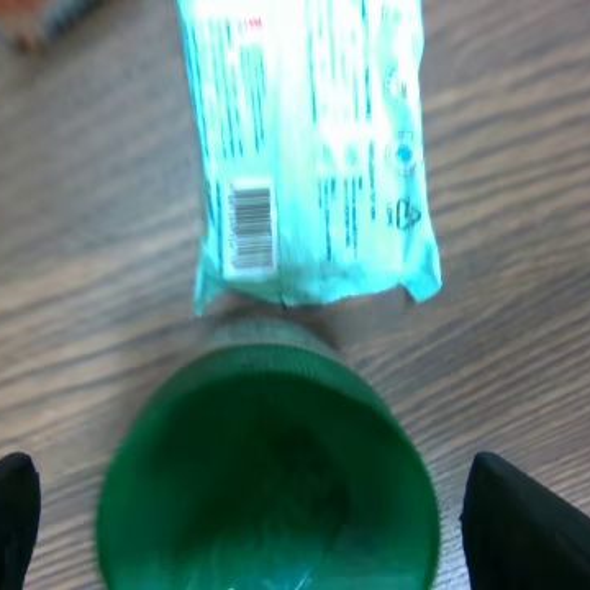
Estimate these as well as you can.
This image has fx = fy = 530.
Query: What's the along-axis gap between the gripper tips and the pale green packet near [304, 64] in centimeters? Tell me briefly.
Result: Looks like 9.5 cm.
Query: Give the two-axis move, ignoring depth, that centers the gripper on the pale green packet. (in centimeters) Reply in plain English.
Result: 1.8 cm to the right and 6.5 cm up in the end effector's frame.
